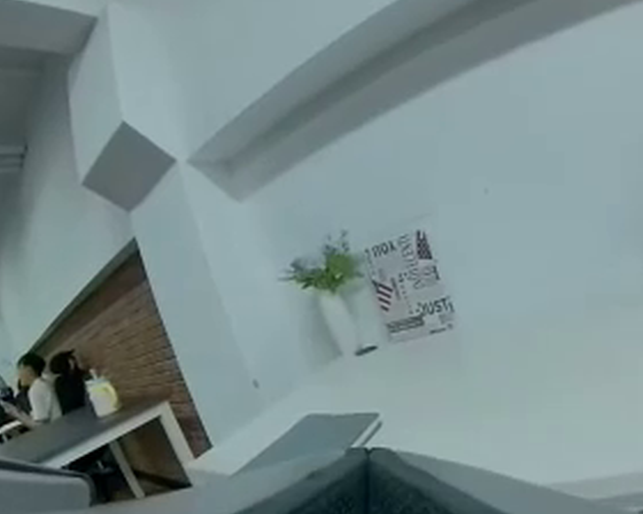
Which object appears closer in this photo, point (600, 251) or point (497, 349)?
point (497, 349)

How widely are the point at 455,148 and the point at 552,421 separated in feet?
2.131

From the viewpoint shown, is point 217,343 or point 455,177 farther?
point 217,343

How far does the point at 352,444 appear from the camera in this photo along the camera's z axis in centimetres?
40.6

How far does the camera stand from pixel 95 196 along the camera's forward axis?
5.336ft

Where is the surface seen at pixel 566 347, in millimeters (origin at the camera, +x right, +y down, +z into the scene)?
(359, 132, 426)

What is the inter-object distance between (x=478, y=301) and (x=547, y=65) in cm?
57.4

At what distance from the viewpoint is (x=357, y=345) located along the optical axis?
913 millimetres

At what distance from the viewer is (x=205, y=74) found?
98.7 centimetres

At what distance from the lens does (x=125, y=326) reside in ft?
6.288

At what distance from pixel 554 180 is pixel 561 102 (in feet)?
0.575

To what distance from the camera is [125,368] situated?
6.659 feet

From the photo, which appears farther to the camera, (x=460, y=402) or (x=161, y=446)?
(x=161, y=446)

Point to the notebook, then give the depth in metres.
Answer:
(297, 446), 0.454 metres

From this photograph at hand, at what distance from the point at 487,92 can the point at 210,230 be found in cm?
86.9

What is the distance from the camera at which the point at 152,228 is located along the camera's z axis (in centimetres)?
120.3

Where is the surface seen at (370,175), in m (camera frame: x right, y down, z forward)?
(0.128, -0.217, 0.899)

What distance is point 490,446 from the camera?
29.4 centimetres
